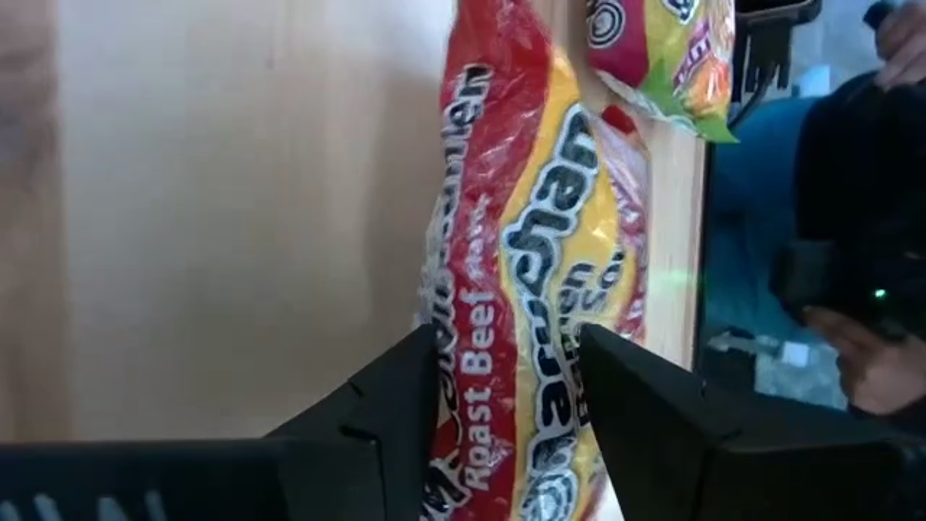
Q1. What's the depth to the red Roast Beef packet at x=507, y=333?
A1. It's about 8.7 centimetres away.

Q2. For alignment with the red Roast Beef packet at x=507, y=333, how should the TCP move sideways and vertically in the tool frame?
A2. 0.3 centimetres left and 1.4 centimetres up.

